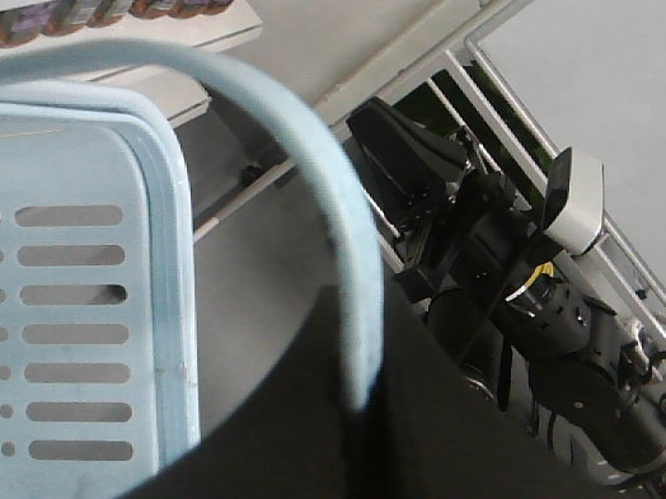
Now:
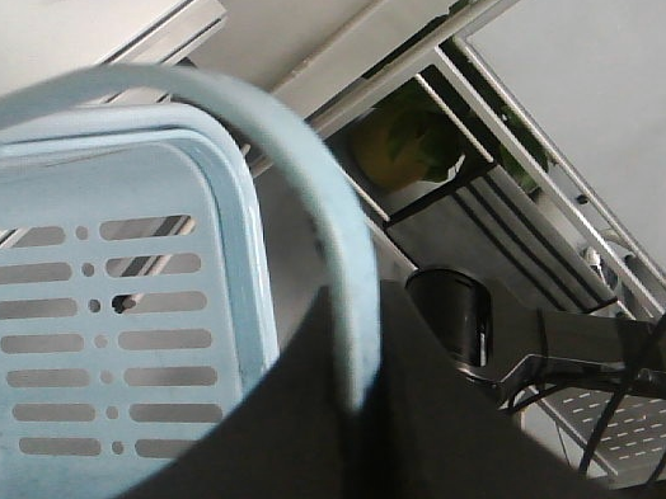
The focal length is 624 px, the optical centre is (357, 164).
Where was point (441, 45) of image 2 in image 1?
[452, 48]
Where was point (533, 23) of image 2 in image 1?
[543, 27]
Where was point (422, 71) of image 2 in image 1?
[434, 76]
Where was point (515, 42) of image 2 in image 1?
[525, 47]
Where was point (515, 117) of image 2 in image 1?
[524, 126]
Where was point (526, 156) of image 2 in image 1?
[534, 167]
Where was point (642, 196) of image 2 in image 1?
[658, 220]
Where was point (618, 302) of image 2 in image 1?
hidden
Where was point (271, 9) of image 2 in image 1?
[307, 31]
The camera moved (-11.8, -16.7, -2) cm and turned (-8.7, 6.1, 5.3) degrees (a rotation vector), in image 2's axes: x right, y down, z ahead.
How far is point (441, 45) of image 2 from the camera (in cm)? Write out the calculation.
Match in image 1: (452, 48)
Lens distortion: small
With the camera's turn undone = (452, 48) rotated by (8.7, -6.1, -5.3) degrees = (371, -58)
Disparity in y = -58 - 45 = -103 px
Pixels from centre = -58 - 164 = -222 px
Depth = (focal length × move down - pixels from centre × move ahead) / disparity = (624 × (-16.7) - (-222) × (-2)) / (-103) = (-10420.8 - 444) / (-103) = -10864.8 / (-103) = 105.5 cm
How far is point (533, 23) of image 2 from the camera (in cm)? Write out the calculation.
Match in image 1: (543, 27)
Lens distortion: small
With the camera's turn undone = (543, 27) rotated by (8.7, -6.1, -5.3) degrees = (462, -86)
Disparity in y = -86 - 23 = -109 px
Pixels from centre = -86 - 164 = -250 px
Depth = (focal length × move down - pixels from centre × move ahead) / disparity = (624 × (-16.7) - (-250) × (-2)) / (-109) = (-10420.8 - 500) / (-109) = -10920.8 / (-109) = 100.2 cm
